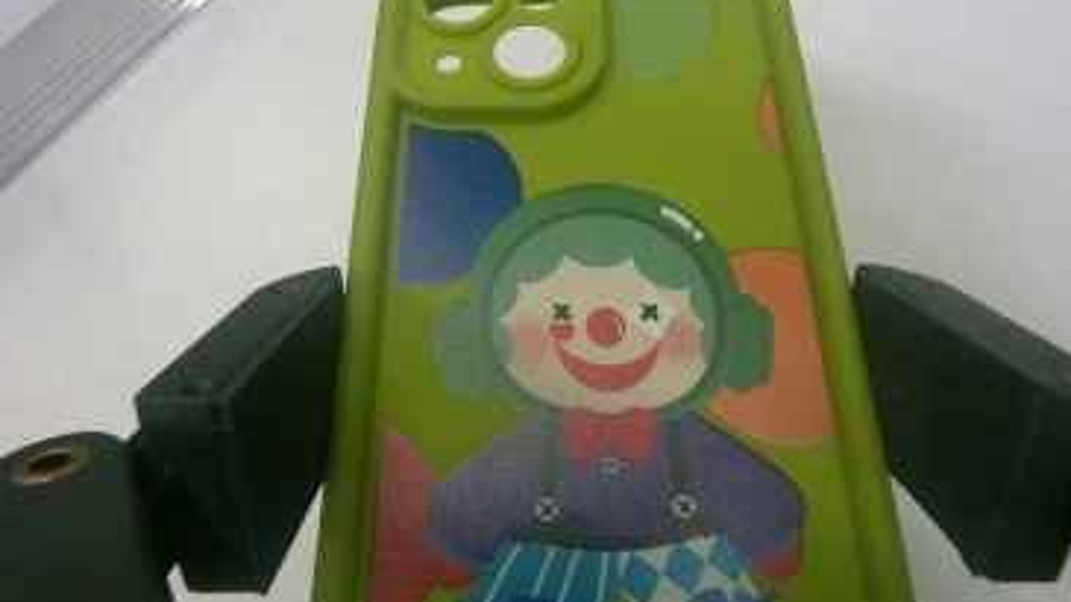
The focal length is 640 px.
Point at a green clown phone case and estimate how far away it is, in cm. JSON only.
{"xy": [608, 503], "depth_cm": 7.8}
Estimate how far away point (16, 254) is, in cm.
24.9
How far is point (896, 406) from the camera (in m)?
0.080
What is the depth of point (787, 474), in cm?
7.9
